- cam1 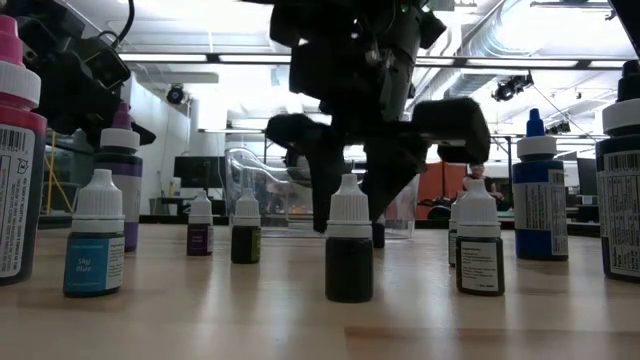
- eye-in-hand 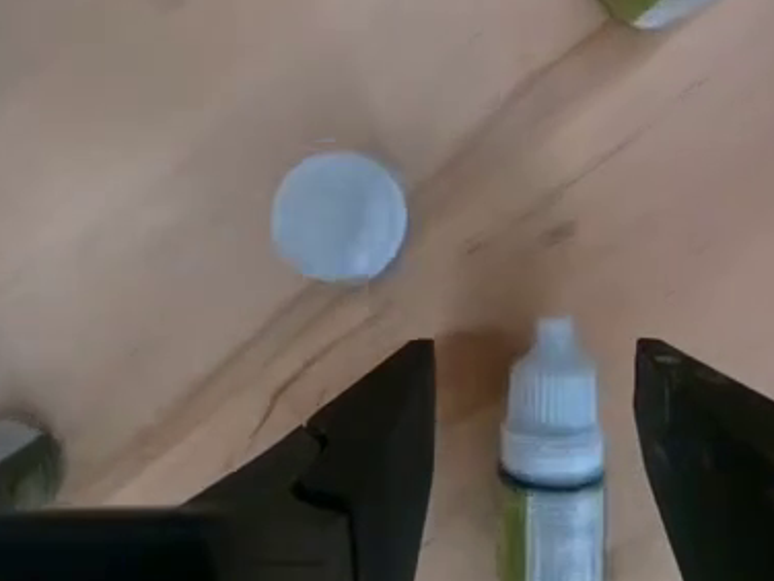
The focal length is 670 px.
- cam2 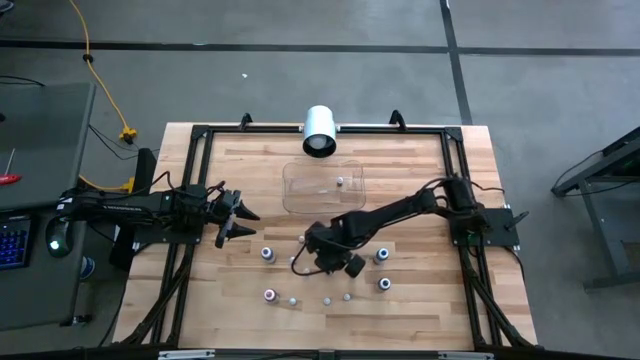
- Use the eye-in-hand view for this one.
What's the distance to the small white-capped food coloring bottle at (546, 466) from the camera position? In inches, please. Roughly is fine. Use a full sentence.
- The camera is separated from the small white-capped food coloring bottle at (546, 466) by 4 inches.
